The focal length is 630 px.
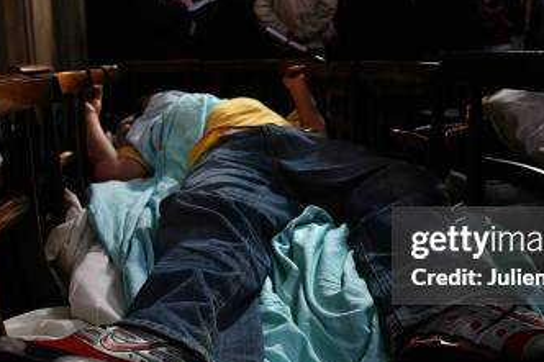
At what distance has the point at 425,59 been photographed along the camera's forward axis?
373 cm

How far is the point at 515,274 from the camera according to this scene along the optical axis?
4.81 ft

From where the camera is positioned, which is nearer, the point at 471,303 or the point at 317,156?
the point at 471,303

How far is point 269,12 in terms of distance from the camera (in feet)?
13.2

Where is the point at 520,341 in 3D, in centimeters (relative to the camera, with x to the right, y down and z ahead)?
(43, 27, 108)

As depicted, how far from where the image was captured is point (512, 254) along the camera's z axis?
62.0 inches

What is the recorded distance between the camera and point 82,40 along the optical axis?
184 inches

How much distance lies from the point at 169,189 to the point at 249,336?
111 cm

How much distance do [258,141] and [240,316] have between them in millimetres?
979

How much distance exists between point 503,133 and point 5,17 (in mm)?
2644

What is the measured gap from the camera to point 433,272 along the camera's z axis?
1.43 m

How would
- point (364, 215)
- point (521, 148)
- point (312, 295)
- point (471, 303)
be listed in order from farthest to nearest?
point (521, 148) > point (364, 215) > point (312, 295) > point (471, 303)

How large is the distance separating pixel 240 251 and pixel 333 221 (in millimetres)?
487

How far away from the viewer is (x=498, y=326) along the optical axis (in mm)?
1141

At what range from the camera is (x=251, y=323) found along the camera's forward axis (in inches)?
53.5

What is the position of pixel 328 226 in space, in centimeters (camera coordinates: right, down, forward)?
(17, 14, 190)

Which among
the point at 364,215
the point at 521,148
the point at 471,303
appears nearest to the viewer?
the point at 471,303

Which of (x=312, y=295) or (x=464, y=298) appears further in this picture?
(x=312, y=295)

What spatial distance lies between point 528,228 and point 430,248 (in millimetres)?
422

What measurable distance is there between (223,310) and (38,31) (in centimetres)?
280

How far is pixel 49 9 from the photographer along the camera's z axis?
157 inches

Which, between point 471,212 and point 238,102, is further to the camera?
point 238,102

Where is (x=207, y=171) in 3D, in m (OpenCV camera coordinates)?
(-0.21, -0.03, 2.06)
